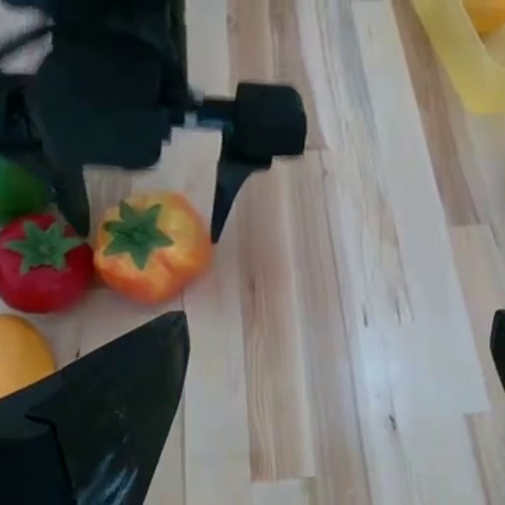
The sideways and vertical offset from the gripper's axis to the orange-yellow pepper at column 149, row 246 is 11.0 cm left and 4.3 cm down.
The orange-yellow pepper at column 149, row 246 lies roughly 21.9 cm from the fingertips.
